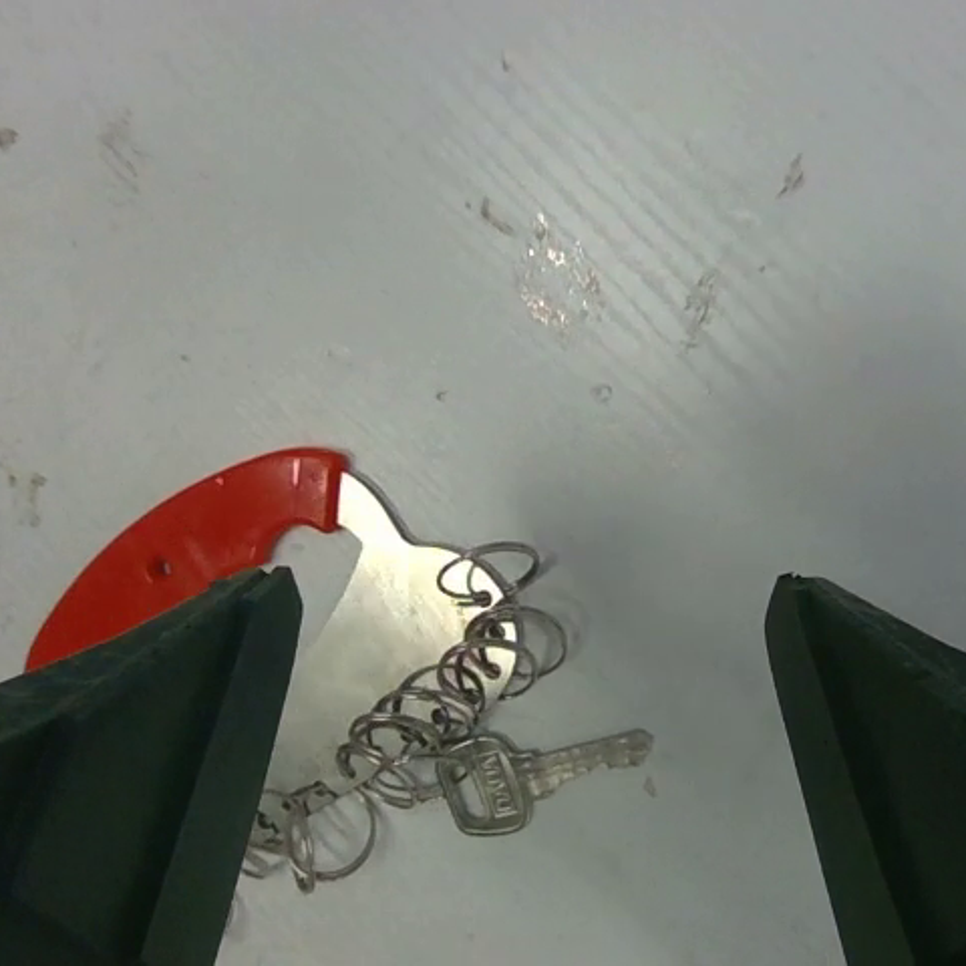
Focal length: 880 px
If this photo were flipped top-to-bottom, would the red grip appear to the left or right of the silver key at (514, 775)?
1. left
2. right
1
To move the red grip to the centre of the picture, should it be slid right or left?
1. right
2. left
1
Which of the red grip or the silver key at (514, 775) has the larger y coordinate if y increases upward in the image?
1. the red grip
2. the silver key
1
